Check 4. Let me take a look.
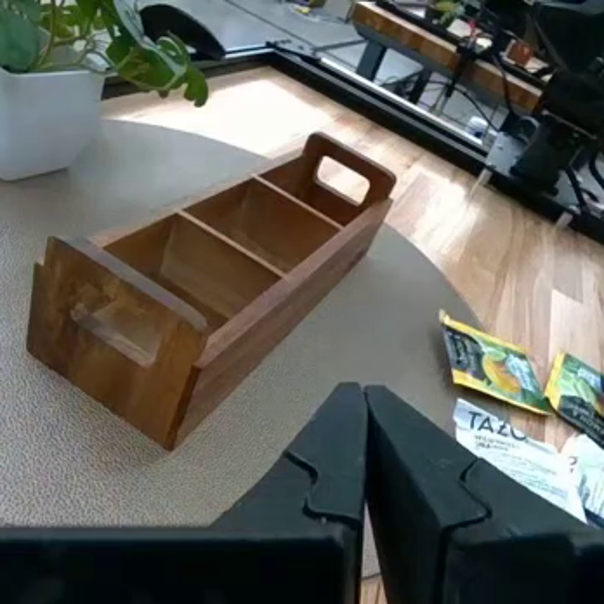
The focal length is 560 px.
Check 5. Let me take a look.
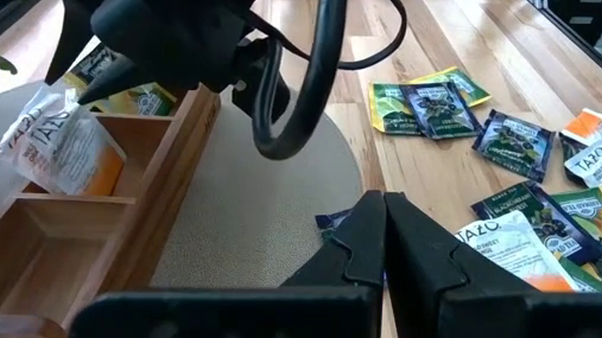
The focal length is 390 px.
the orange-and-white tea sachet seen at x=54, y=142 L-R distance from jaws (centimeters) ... left: 19.2
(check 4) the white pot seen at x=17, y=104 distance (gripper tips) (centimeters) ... 28.3
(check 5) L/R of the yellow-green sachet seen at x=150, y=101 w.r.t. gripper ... left
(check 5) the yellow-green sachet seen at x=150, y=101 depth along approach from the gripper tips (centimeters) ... 22.4
